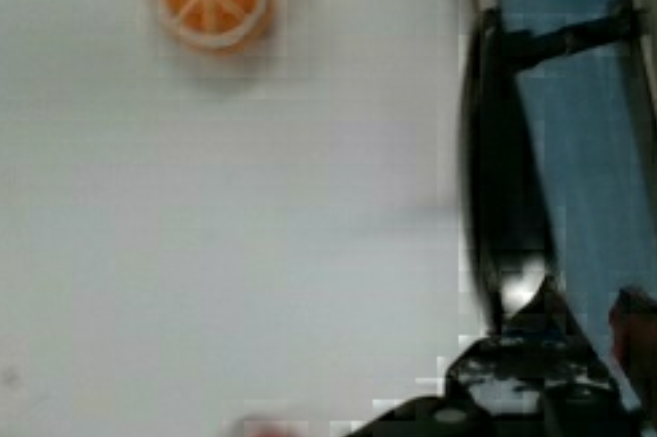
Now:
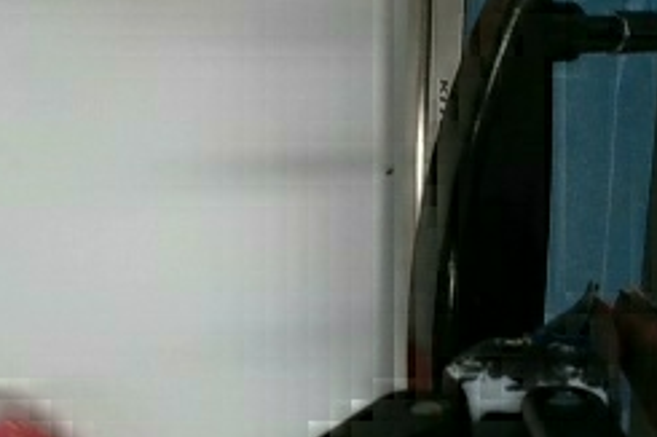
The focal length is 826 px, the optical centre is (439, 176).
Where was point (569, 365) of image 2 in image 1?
on the gripper
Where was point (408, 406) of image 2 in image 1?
on the gripper
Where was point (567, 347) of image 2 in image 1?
on the gripper
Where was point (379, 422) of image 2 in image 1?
on the gripper
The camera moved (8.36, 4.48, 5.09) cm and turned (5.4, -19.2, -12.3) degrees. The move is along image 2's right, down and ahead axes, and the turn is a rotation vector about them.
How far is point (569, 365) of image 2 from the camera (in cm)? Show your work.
Match in image 1: it moves with the camera, so can't triangulate
Depth by eye ≈ 13.0 cm
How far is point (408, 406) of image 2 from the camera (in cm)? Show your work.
Match in image 1: it moves with the camera, so can't triangulate
Depth by eye ≈ 10.9 cm
